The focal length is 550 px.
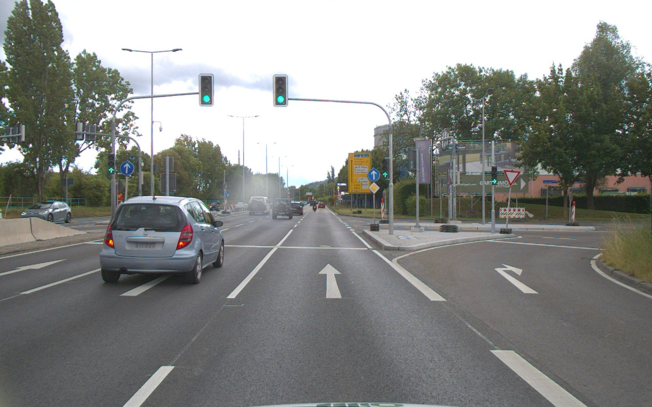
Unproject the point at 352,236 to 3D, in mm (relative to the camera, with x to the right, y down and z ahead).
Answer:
(943, 1589, 24822)

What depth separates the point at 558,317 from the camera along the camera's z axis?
7.54m

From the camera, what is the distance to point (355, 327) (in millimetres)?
6826

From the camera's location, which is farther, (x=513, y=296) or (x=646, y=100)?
(x=646, y=100)

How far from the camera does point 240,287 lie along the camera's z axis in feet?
32.6

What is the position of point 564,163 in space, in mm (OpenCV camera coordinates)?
(19362, -2875, 45448)

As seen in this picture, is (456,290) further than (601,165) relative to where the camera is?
No

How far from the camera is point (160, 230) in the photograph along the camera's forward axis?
30.1 feet

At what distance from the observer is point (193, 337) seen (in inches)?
247

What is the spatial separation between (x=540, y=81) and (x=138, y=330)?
49.1m

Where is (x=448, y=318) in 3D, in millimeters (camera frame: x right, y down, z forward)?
(1575, 1522, 7385)

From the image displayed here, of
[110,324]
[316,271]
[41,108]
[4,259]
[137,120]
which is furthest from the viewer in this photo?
[137,120]

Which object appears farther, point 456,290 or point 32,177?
point 32,177

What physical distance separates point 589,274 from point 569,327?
6.25 meters

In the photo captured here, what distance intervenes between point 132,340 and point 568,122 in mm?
46171

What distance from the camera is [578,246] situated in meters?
21.3

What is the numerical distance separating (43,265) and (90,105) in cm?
6786

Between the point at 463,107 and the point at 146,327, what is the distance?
54008 millimetres

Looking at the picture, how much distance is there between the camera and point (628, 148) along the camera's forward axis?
44399 mm

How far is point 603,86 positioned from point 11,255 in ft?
183

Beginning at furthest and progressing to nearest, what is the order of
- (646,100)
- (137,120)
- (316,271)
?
(137,120) → (646,100) → (316,271)

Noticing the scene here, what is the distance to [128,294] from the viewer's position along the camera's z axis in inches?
356

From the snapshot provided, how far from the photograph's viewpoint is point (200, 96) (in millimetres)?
23879
